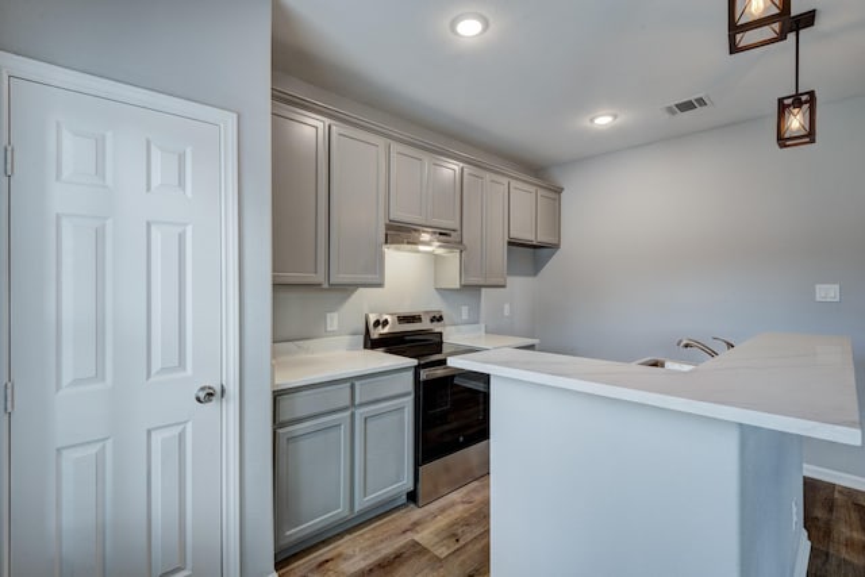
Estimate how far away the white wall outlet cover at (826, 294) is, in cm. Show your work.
Endpoints: (814, 293), (840, 293)
True size ≈ 17.5 cm
Size in pixels = 840 − 814 = 26 px
Focal length ≈ 400 px
Depth = focal length × true size ÷ size in pixels = 400 × 17.5 ÷ 26 = 269.2 cm
